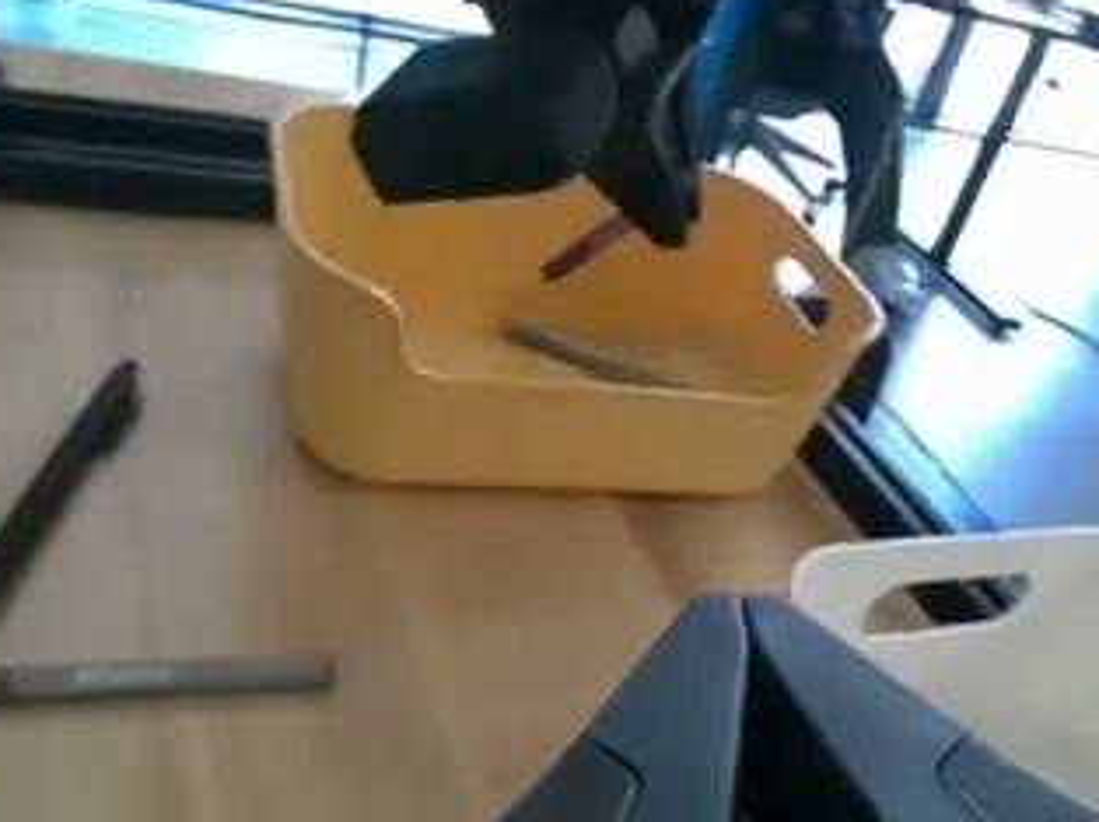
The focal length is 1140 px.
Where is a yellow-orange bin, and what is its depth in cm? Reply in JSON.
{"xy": [425, 404], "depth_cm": 33.7}
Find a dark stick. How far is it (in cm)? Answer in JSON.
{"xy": [106, 421], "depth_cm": 34.8}
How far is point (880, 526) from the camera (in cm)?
42.2
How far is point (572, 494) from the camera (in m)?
0.395
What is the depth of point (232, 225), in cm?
48.5
